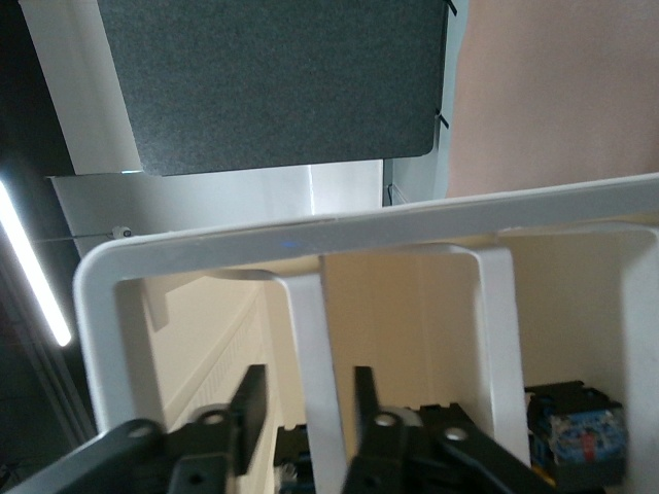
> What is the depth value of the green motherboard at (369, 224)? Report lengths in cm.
Can't see any green motherboard.
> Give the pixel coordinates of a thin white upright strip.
(308, 359)
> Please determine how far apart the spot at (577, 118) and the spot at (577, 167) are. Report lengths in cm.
3.8 centimeters.
